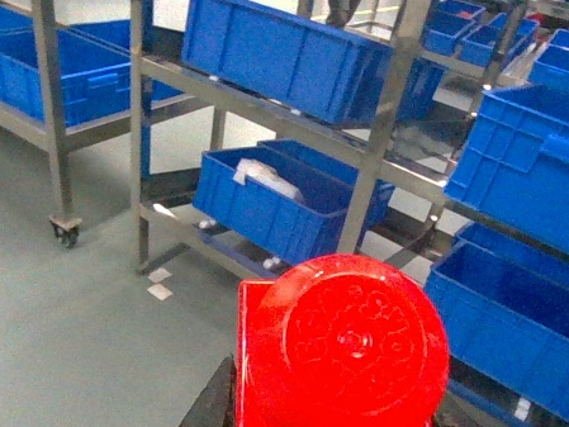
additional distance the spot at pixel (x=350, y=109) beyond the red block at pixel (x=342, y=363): 1010 mm.
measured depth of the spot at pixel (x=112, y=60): 1752 mm.
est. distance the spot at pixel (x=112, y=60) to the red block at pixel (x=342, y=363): 1864 mm.
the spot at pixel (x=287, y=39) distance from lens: 1083 mm.
